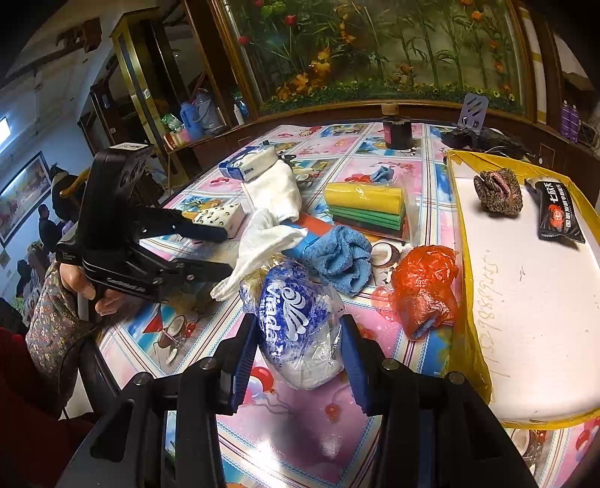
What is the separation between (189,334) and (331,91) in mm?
1463

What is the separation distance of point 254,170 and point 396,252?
0.581ft

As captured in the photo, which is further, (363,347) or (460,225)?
(460,225)

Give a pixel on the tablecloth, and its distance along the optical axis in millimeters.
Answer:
(300, 443), 107 millimeters

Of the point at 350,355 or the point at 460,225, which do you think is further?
the point at 460,225

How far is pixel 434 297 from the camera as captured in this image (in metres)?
0.12

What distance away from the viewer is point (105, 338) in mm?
211

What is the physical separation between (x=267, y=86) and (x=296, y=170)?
1366 mm

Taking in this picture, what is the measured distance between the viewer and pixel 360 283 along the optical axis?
0.574 ft

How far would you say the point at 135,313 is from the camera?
23.0cm

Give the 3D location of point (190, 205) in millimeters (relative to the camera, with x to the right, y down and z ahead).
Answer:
(-210, -107, 417)

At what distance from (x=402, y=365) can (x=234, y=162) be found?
0.26 m

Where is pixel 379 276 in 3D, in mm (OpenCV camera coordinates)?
(71, 14, 185)

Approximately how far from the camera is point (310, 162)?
41.6cm

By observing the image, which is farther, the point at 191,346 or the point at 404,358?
the point at 191,346

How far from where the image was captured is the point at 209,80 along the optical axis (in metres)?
1.27

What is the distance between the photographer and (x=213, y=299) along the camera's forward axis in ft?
0.71

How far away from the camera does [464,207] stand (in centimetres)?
21.2
